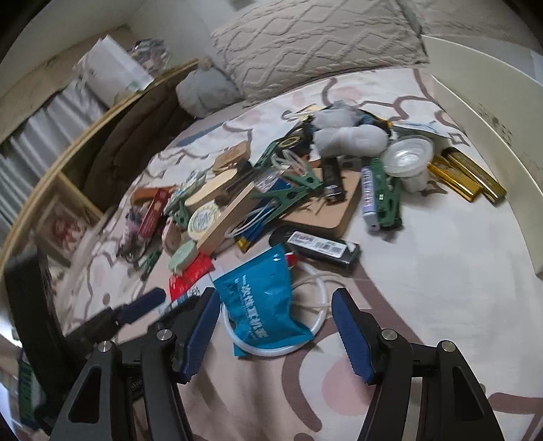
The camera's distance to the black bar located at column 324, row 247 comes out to 161 mm.
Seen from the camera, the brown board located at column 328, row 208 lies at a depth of 180 mm.
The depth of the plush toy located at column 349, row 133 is 177 mm.
